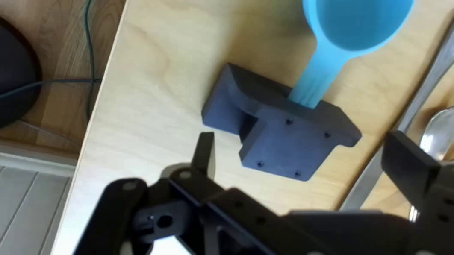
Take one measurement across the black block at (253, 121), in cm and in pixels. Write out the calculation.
True size: about 8.6 cm
Endpoints: (206, 102), (330, 152)
Size in pixels = sqrt((330 - 206)^2 + (152 - 102)^2) = 134 px
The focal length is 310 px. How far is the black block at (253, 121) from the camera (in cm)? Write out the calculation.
Distance from the camera = focal length * true size / size in pixels = 310 * 8.6 / 134 = 19.9 cm
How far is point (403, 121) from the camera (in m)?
0.267
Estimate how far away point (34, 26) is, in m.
0.846
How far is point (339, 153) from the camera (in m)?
0.267
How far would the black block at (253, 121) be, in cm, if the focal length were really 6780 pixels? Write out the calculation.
Distance from the camera = focal length * true size / size in pixels = 6780 * 8.6 / 134 = 435.1 cm
